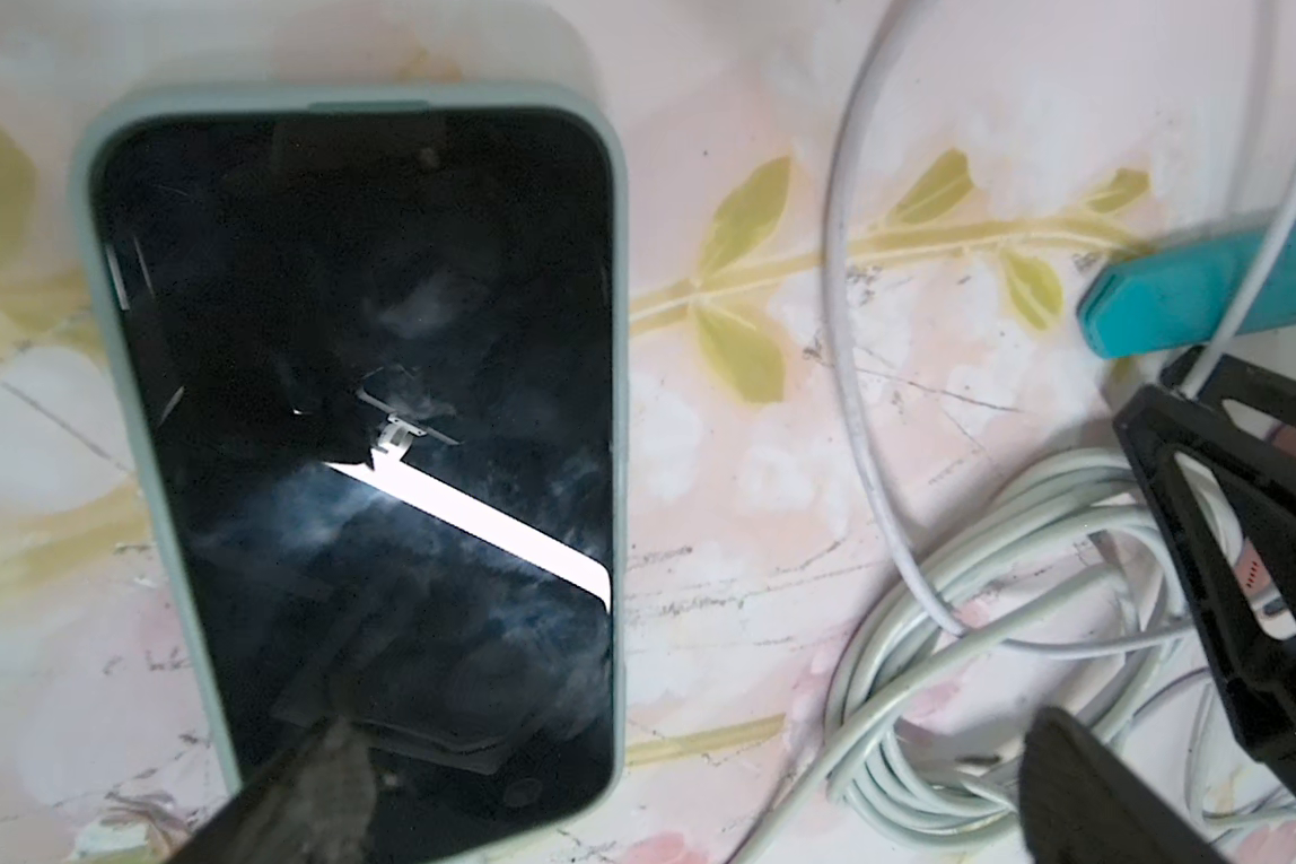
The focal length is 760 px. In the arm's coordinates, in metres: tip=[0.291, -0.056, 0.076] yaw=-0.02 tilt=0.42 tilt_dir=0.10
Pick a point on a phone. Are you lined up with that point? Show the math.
Phone: at (355, 258)
Spot straight below the gripper: (575, 501)
Error right in the picture ~ -0.029 m
Error up in the picture ~ 0.047 m
Picture right, in the arm's axes = (cos(yaw), sin(yaw)) = (cos(-0.02), sin(-0.02)) = (1.000, -0.020)
Picture up, in the arm's axes = (-sin(yaw), cos(yaw)) = (0.020, 1.000)
Move = error right * picture right + error up * picture up = -0.029 * (1.000, -0.020) + 0.047 * (0.020, 1.000) = (-0.028, 0.048) m
Target = tip + move = (0.291, -0.056) + (-0.028, 0.048) = (0.263, -0.008) m
Length of the move = sqrt((-0.028)**2 + 0.048**2) = 0.056 m
Lined up (within 0.02 m)? 0.056 >= 0.02, so no
